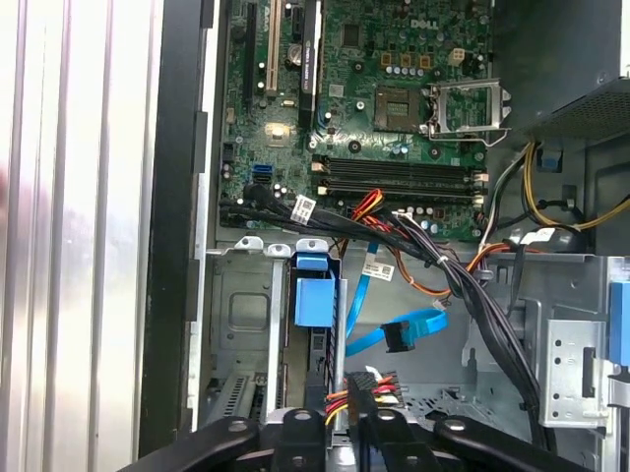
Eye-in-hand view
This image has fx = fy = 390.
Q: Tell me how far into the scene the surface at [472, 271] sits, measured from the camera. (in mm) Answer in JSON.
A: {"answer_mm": 343}
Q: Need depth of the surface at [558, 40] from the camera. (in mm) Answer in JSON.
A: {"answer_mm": 283}
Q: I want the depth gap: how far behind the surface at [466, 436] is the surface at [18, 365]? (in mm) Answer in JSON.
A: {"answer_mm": 253}
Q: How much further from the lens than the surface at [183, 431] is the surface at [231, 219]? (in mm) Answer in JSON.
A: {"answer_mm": 150}
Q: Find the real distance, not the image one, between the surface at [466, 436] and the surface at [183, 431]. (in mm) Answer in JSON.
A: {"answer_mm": 147}
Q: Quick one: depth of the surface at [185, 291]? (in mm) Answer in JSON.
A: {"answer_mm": 195}
